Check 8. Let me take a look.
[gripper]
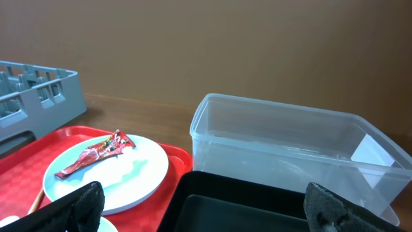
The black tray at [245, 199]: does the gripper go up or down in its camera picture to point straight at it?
down
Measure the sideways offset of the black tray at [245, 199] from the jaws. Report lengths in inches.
right by 2.4
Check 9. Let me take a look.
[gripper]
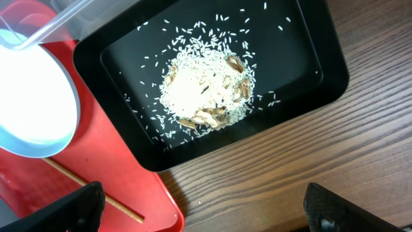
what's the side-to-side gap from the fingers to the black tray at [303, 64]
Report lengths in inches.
right by 4.7
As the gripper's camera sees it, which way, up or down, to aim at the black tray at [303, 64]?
up
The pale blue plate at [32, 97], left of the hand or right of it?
left
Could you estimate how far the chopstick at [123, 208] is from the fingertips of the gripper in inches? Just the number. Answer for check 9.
12.7
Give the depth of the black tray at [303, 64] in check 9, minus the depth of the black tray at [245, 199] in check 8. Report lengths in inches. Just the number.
-2.5
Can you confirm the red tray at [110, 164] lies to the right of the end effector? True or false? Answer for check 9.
False.
